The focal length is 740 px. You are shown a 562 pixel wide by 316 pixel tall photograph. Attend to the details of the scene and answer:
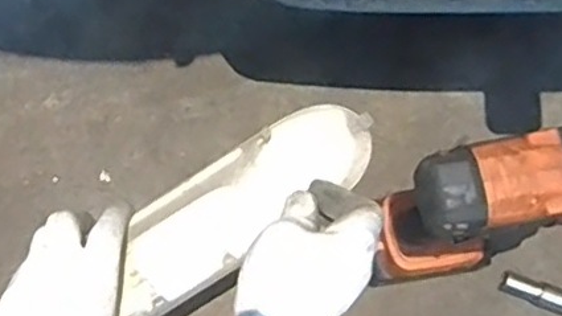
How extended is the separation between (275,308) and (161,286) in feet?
0.353

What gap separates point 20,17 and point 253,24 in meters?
0.235

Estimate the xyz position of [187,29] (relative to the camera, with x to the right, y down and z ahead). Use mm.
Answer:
(-94, -126, 736)

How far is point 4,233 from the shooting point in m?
0.680

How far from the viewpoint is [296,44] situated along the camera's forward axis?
0.739 m

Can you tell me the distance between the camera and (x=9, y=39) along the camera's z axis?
0.732m

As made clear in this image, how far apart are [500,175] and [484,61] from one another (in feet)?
1.033

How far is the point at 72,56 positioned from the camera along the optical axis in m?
0.731

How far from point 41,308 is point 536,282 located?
1.446ft

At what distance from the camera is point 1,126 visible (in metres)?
0.703

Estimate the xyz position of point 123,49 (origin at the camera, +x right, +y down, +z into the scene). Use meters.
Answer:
(-0.157, -0.108, 0.735)

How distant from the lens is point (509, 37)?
753 millimetres

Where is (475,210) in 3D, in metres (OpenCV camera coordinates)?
(0.119, 0.033, 0.467)

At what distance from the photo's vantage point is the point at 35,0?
74.6cm

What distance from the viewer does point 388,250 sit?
24.48 inches

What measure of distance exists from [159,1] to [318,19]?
0.159 m

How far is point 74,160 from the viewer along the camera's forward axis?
701 mm
